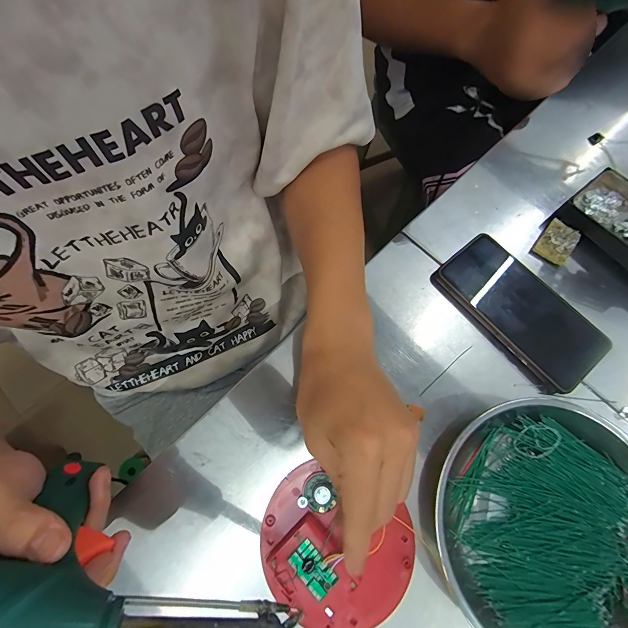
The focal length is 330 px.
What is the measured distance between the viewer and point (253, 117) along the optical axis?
0.26m

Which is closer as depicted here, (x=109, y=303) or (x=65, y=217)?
(x=65, y=217)

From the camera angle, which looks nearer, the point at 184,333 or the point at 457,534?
the point at 457,534

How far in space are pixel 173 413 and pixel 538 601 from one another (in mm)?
399

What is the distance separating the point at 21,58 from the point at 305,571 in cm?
34.5

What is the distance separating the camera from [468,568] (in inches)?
10.50

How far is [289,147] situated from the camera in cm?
28.2

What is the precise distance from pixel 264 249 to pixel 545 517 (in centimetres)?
36.0

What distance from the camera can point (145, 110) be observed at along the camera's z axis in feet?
0.59

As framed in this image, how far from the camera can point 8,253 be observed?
20.5 cm

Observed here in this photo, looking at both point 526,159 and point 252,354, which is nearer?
point 252,354

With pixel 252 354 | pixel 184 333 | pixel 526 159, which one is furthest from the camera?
pixel 526 159

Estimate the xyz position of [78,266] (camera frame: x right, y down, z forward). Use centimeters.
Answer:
(-17.4, -3.5, 24.2)

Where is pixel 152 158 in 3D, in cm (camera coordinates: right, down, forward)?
(-9.8, -9.4, 19.9)

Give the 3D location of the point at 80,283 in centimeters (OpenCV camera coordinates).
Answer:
(-18.2, -2.4, 25.6)

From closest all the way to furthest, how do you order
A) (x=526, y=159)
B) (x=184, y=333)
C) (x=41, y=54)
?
(x=41, y=54)
(x=184, y=333)
(x=526, y=159)

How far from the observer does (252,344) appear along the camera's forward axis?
1.361 ft

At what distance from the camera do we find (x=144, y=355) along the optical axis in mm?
407

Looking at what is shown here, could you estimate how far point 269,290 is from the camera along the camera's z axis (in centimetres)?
40.0

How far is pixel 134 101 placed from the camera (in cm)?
17.5

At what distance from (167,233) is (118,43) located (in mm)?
112

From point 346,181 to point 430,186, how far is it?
392 mm

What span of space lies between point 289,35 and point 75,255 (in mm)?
204
